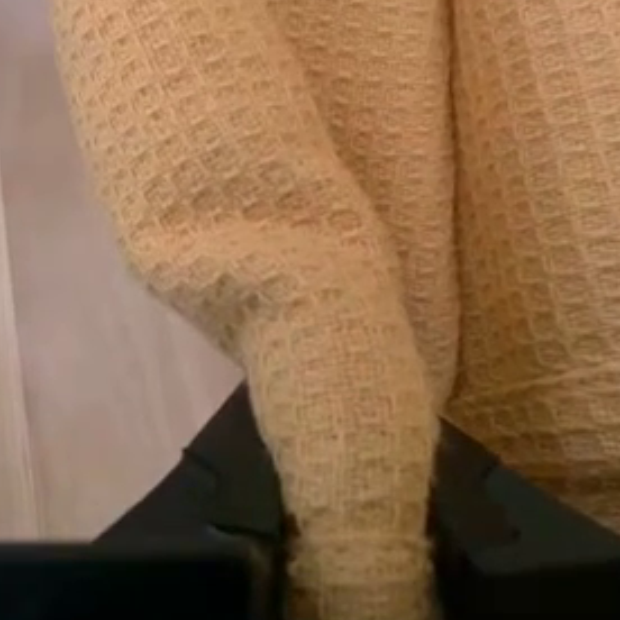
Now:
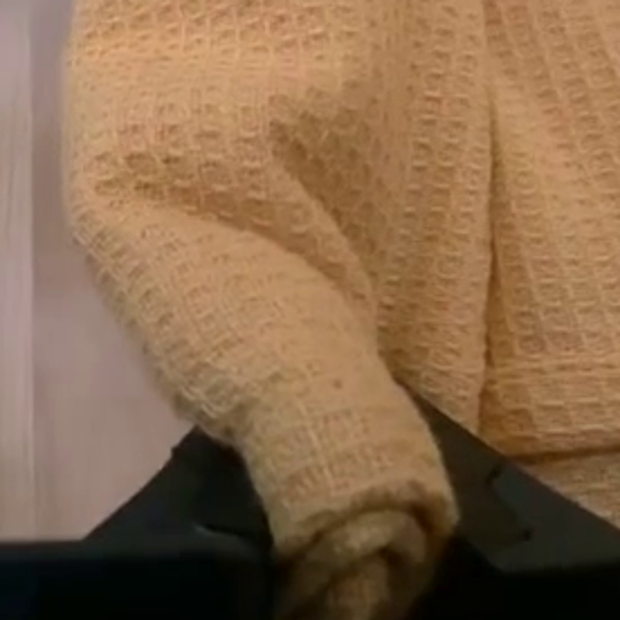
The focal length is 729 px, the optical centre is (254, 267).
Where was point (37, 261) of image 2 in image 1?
[16, 284]
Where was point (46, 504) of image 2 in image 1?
[44, 503]
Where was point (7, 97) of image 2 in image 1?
out of view
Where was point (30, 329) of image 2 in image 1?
[17, 347]
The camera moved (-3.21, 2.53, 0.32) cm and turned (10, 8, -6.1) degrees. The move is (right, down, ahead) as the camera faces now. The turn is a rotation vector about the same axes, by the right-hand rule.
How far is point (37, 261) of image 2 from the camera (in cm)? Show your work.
In image 1: (16, 284)
Lens distortion: small
Corrected for the turn = (16, 284) rotated by (-10, -8, 6.1) degrees = (-116, 385)
Parallax in x = -116 − 37 = -153 px
Pixels from centre = -116 − 254 = -370 px
Depth = (focal length × move right − pixels from centre × move ahead) / parallax = (729 × (-3.21) − (-370) × 0.32) / (-153) = (-2340.09 − (-118.4)) / (-153) = -2221.69 / (-153) = 14.5 cm
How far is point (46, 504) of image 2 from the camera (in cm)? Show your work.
In image 1: (44, 503)
Lens distortion: small
Corrected for the turn = (44, 503) rotated by (-10, -8, 6.1) degrees = (-128, 639)
Parallax in x = -128 − 46 = -174 px
Pixels from centre = -128 − 254 = -382 px
Depth = (focal length × move right − pixels from centre × move ahead) / parallax = (729 × (-3.21) − (-382) × 0.32) / (-174) = (-2340.09 − (-122.24)) / (-174) = -2217.85 / (-174) = 12.7 cm
